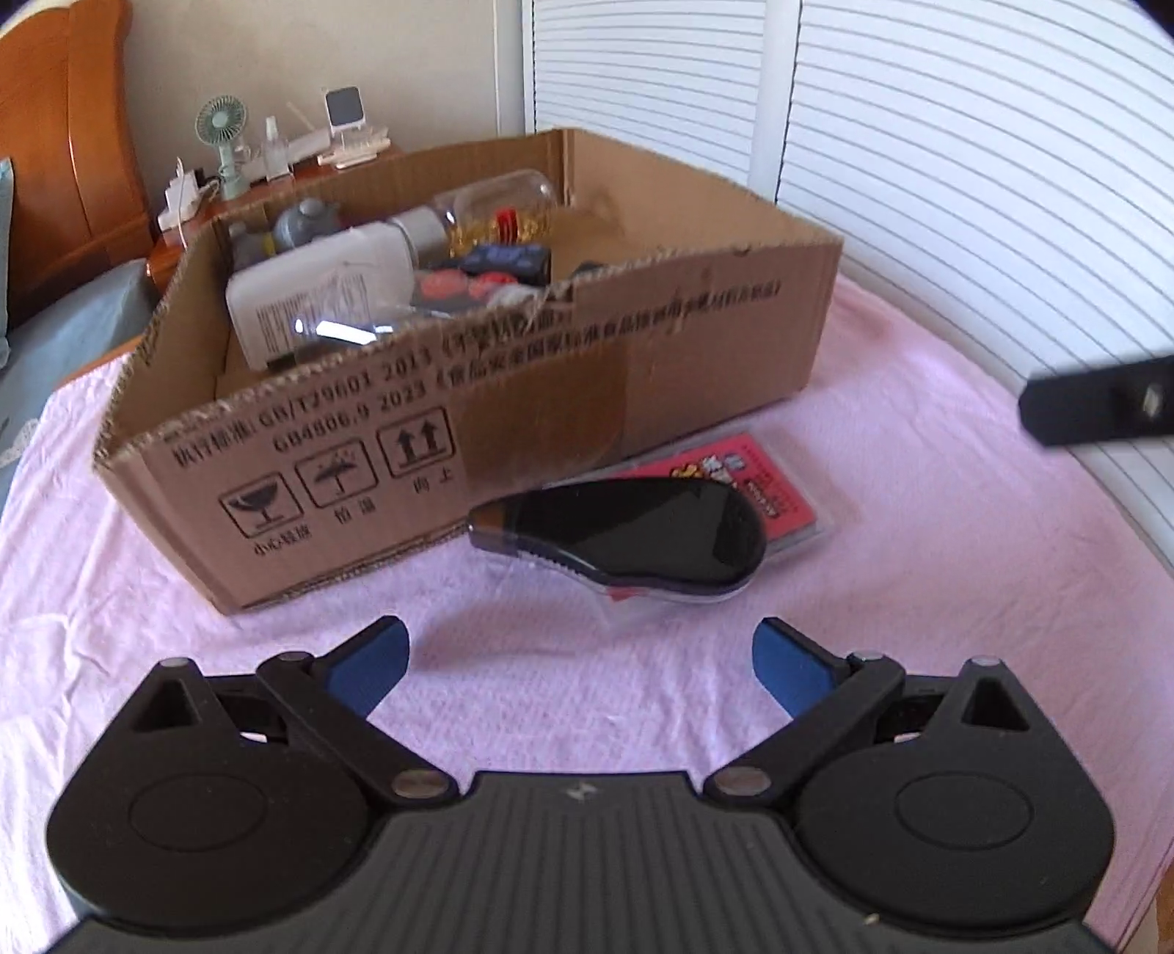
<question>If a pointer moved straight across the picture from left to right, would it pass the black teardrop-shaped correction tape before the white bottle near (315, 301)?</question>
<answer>no</answer>
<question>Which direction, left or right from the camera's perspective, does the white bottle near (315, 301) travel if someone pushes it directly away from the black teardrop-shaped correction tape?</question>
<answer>left</answer>
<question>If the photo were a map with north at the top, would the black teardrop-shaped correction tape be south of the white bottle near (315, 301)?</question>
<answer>yes</answer>
